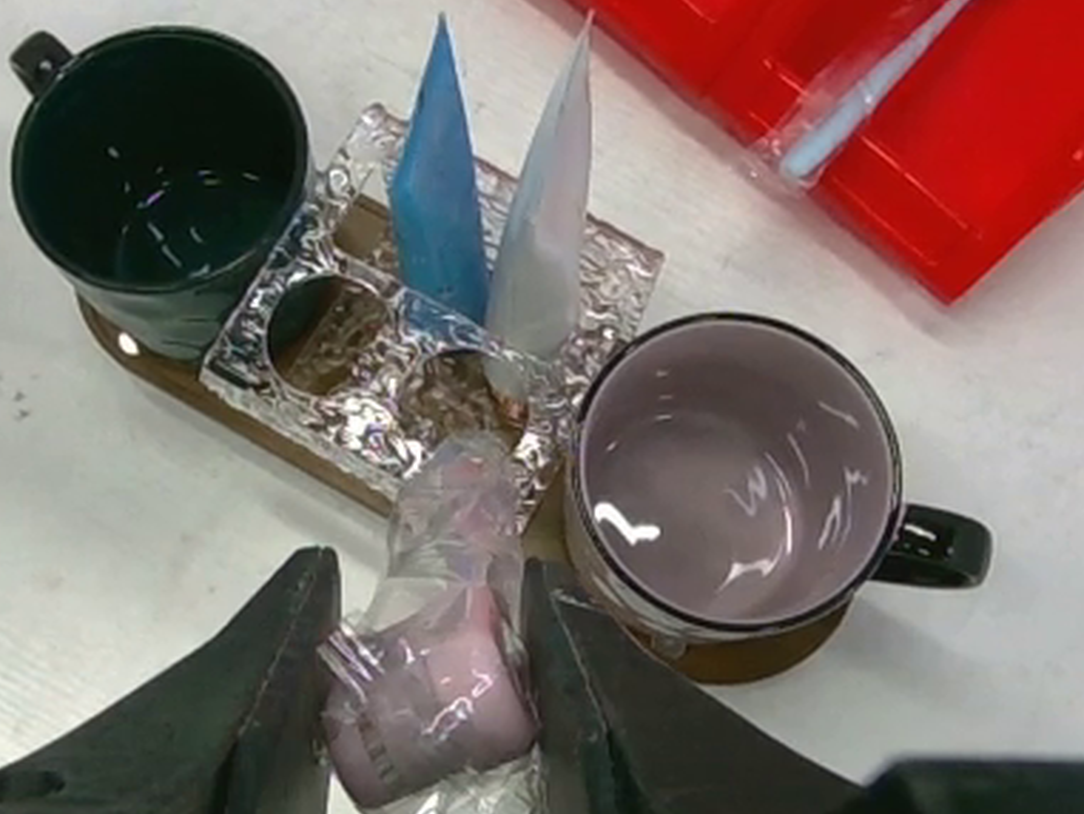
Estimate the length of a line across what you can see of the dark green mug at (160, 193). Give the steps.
Physical size: about 10.1 cm
Endpoints: (160, 27), (160, 354)
Size in the image = 354 - 27 = 327 px
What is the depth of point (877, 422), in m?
0.303
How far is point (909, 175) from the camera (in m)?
0.394
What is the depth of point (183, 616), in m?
0.410
